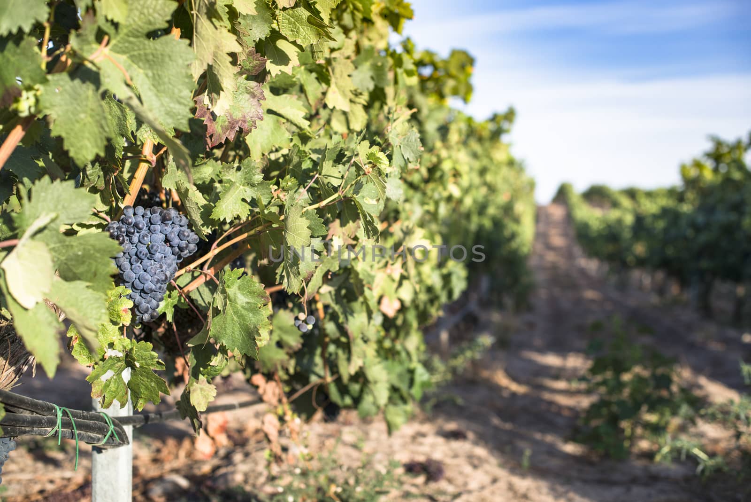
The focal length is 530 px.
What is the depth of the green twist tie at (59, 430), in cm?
141.5
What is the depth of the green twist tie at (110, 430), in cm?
159.2
